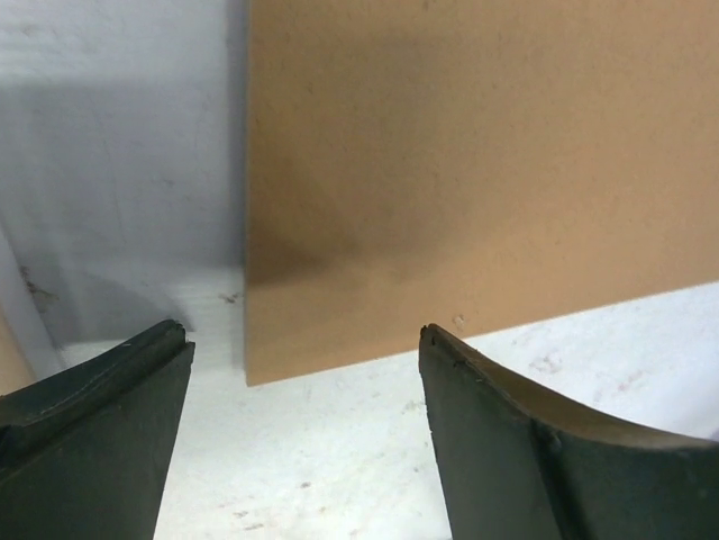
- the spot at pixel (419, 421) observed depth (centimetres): 25.3
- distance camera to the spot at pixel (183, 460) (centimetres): 19.4
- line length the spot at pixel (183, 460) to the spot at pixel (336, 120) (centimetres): 15.4
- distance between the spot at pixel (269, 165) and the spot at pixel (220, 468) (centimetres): 15.2
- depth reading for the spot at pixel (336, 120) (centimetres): 11.8
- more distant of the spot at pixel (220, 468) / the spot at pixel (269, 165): spot at pixel (220, 468)
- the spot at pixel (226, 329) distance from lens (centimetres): 15.2
